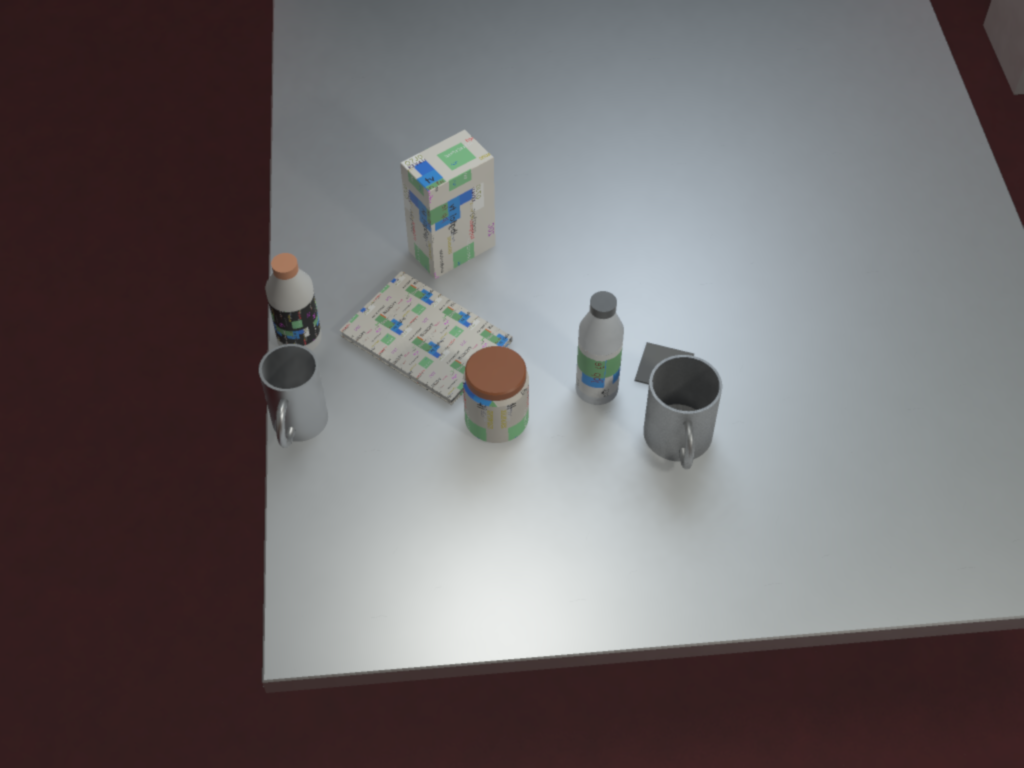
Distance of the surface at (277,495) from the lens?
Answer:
1.60 m
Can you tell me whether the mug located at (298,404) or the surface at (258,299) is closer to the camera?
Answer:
the mug located at (298,404)
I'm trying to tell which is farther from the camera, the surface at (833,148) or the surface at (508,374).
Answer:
the surface at (833,148)
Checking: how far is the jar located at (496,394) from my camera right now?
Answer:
1.56 m
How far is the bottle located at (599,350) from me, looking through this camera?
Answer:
1.59 m
